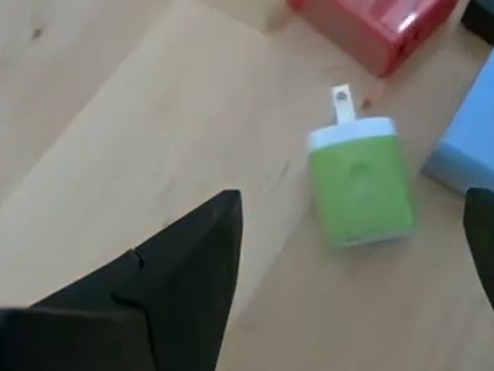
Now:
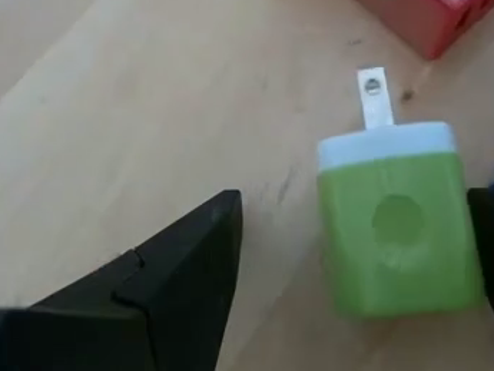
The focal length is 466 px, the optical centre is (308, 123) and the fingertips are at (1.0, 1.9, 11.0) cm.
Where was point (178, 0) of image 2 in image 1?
[199, 43]
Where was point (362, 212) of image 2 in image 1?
[339, 174]
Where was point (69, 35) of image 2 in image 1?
[120, 70]
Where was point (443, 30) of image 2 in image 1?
[388, 58]
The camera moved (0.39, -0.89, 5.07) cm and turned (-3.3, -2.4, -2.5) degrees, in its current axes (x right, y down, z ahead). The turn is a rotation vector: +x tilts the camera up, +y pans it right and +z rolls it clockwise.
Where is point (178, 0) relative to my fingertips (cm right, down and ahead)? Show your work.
Same point in image 1: (199, 43)
Lens distortion: small
Corrected for the turn = (199, 43) rotated by (3.3, 2.4, 2.5) degrees = (222, 12)
Disparity in x = 222 − 178 = 44 px
Pixels from centre = 222 − 308 = -86 px
Depth = (focal length × move right − pixels from centre × move ahead) / disparity = (466 × 0.39 − (-86) × 5.07) / 44 = (181.74 − (-436.02)) / 44 = 617.76 / 44 = 14.0 cm
Right of the camera = (x − centre x) × depth / focal length = (178 − 308) × 14.0 / 466 = -3.9 cm
Down from the camera = (y − centre y) × depth / focal length = (0 − 123) × 14.0 / 466 = -3.7 cm
From the fingertips = (right, down, depth) − fingertips = (-3.9, -3.7, 14.0) − (1.0, 1.9, 11.0) = (-4.9, -5.6, 3.0) cm
Between the fingers? no
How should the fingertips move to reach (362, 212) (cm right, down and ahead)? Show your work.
Same point in image 1: (339, 174)
Lens distortion: small
Corrected for the turn = (339, 174) rotated by (3.3, 2.4, 2.5) degrees = (357, 149)
Disparity in y = 149 − 212 = -63 px
Pixels from centre = 149 − 123 = 26 px
Depth = (focal length × move down − pixels from centre × move ahead) / disparity = (466 × (-0.89) − 26 × 5.07) / (-63) = (-414.74 − 131.82) / (-63) = -546.56 / (-63) = 8.7 cm
Right of the camera = (x − centre x) × depth / focal length = (362 − 308) × 8.7 / 466 = 1.0 cm
Down from the camera = (y − centre y) × depth / focal length = (212 − 123) × 8.7 / 466 = 1.7 cm
From the fingertips = (right, down, depth) − fingertips = (1.0, 1.7, 8.7) − (1.0, 1.9, 11.0) = (0.0, -0.2, -2.3) cm
Between the fingers? yes
